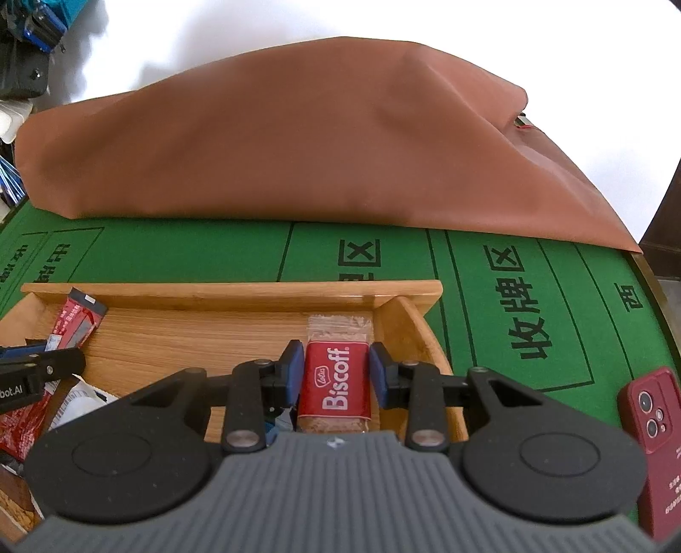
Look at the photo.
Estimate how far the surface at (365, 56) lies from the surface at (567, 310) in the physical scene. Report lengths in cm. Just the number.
33.3
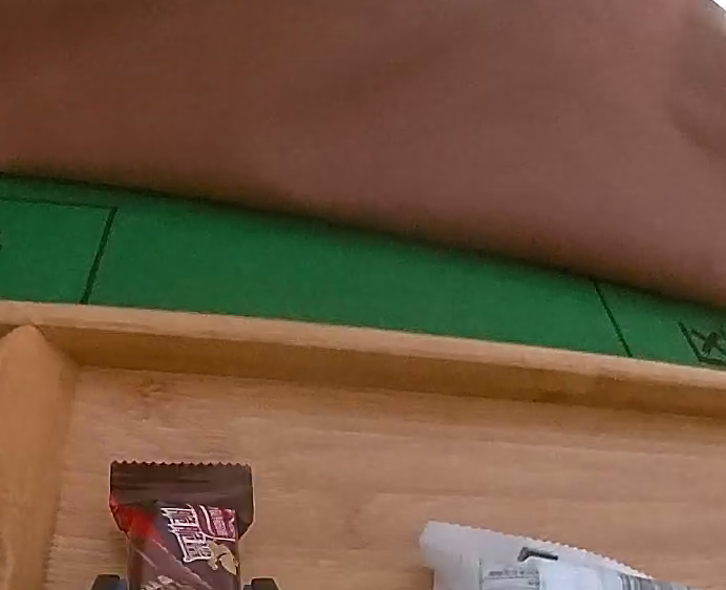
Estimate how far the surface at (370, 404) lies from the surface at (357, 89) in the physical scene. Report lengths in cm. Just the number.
17.9
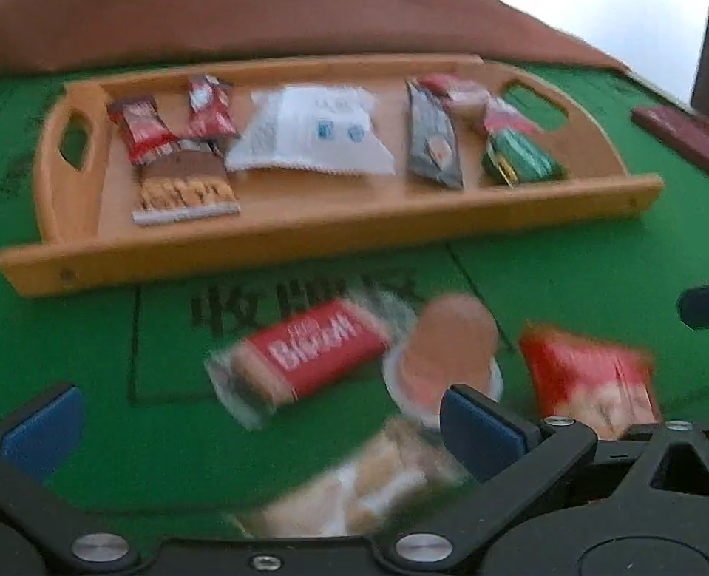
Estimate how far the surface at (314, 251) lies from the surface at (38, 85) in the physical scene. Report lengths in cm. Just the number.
41.5
